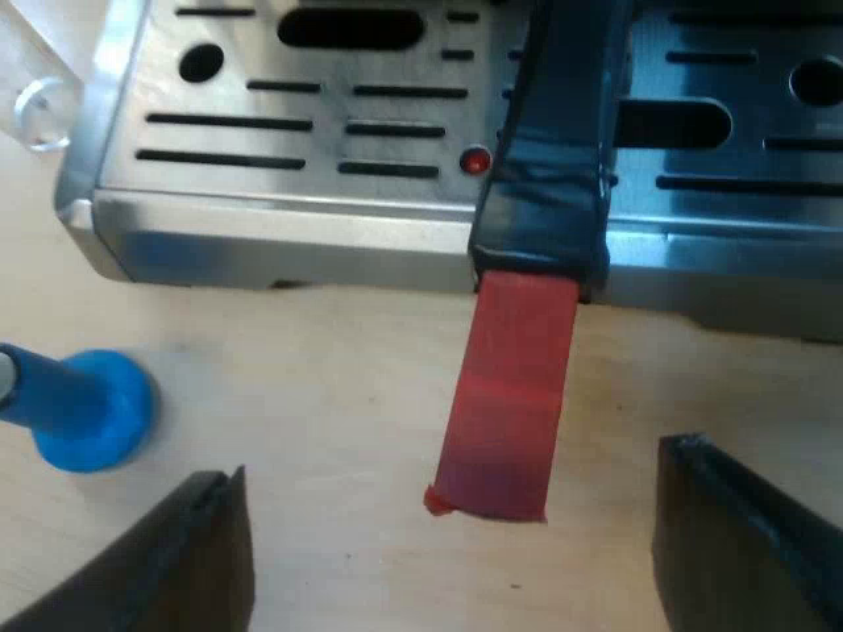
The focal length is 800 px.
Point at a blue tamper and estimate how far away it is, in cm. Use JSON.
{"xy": [82, 406], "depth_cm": 30.2}
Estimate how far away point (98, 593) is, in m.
0.083
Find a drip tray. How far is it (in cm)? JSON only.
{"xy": [329, 171], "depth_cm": 28.8}
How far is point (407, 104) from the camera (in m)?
0.291
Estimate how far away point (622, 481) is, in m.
0.296
